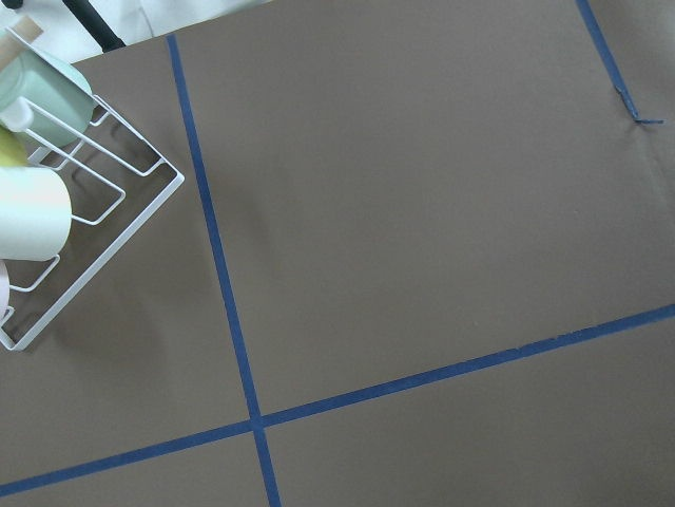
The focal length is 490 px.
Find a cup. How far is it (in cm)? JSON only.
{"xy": [36, 211], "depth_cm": 36.1}
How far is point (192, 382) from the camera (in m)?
0.442
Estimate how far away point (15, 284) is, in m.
0.472
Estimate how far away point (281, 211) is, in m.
0.462
